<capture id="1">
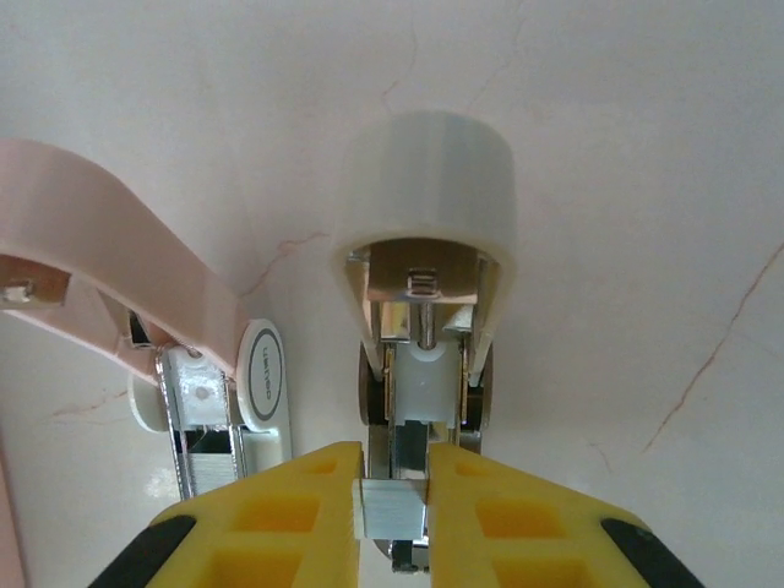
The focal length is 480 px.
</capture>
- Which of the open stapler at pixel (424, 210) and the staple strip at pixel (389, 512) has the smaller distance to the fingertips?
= staple strip
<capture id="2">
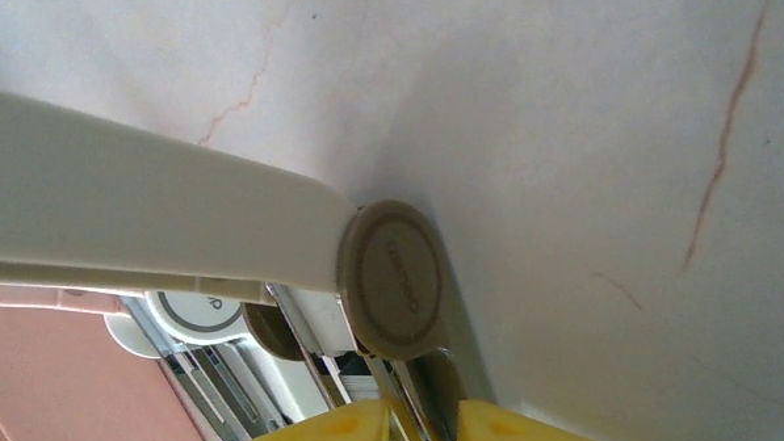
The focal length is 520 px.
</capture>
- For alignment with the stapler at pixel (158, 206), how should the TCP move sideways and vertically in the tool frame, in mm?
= 29 to the left, 51 up
